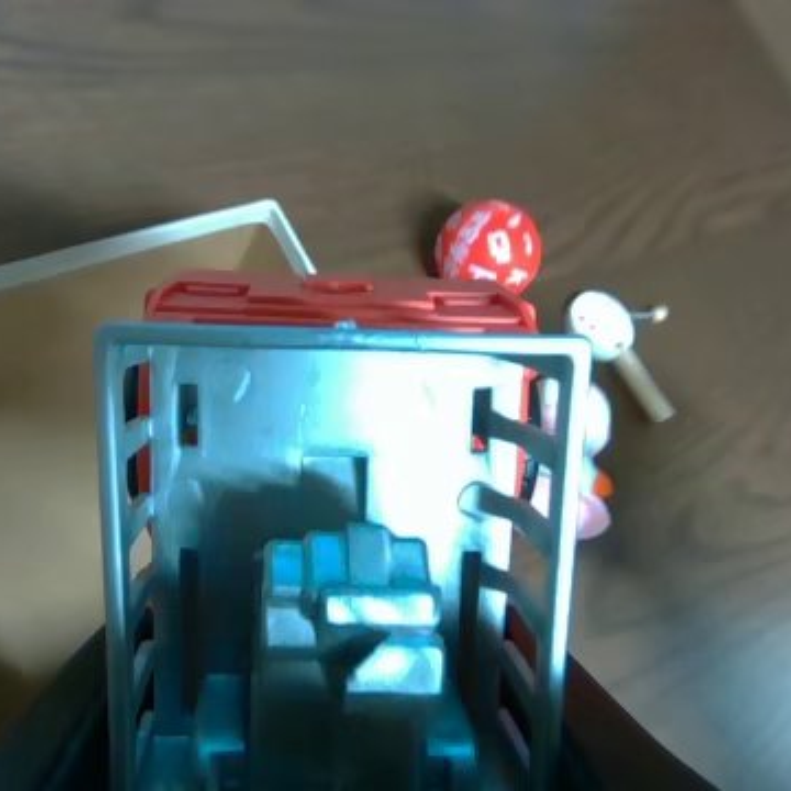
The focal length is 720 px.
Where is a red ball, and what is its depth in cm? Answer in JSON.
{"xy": [491, 240], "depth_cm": 41.0}
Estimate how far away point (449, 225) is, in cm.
42.6
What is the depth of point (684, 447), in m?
0.496
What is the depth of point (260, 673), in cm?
7.0
